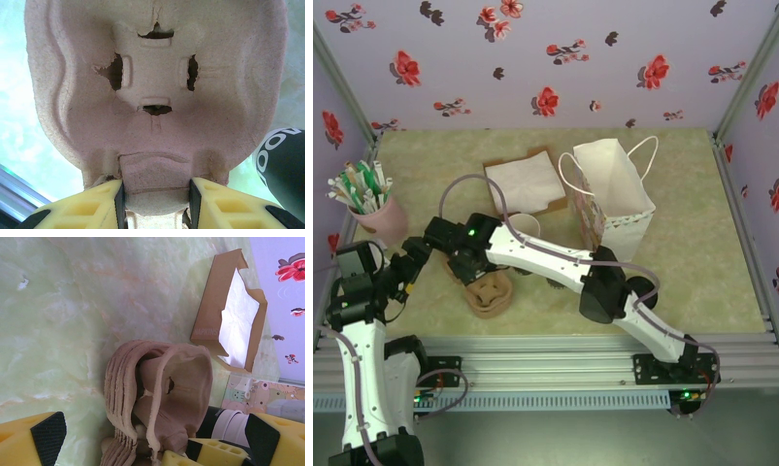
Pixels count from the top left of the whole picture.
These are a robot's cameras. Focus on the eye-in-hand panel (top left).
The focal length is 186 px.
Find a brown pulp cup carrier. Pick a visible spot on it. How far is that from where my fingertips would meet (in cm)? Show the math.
Where the fingertips would meet: pixel (157, 187), depth ≈ 9.3 cm
Brown pulp cup carrier: pixel (155, 81), depth ≈ 11.6 cm
Forward = object depth - fingertip depth = 11.6 - 9.3 = 2.3 cm
Right of the fingertips ≈ -0.1 cm
Down from the fingertips ≈ -5.7 cm
Distance = √(forward² + right² + down²) = √(2.3² + (-0.1)² + (-5.7)²) = 6.1 cm
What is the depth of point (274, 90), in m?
0.078
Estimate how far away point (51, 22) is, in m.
0.073
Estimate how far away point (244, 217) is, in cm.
5.7
